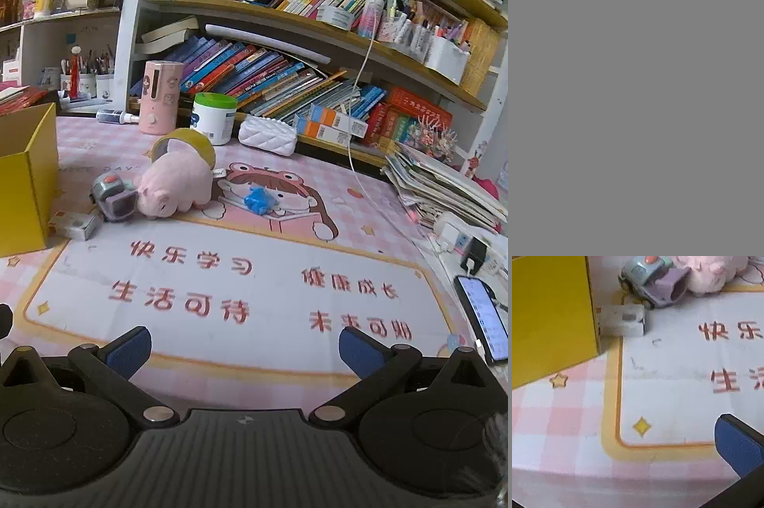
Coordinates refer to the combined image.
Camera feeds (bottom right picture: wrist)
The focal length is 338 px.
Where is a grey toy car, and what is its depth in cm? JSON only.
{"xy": [652, 276], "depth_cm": 33.4}
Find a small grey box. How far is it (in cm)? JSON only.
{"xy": [623, 320], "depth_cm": 31.9}
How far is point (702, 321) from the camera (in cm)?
33.2
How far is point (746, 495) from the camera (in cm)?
6.6
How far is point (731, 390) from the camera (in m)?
0.27
